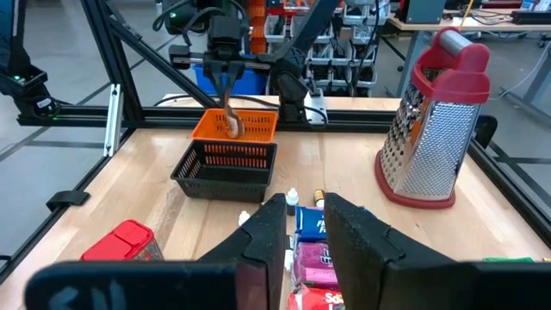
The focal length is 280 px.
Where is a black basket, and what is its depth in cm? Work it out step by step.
Location: (222, 171)
Edges: (176, 168), (271, 173)
Size in pixels = √((271 - 176)² + (173 - 168)²) = 95 px
Real size ≈ 16.7 cm
Distance from the camera = focal length · real size / size in pixels = 280 · 16.7 / 95 = 49.2 cm
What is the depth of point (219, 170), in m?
0.519
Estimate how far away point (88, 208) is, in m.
0.451
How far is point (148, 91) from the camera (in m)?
2.572
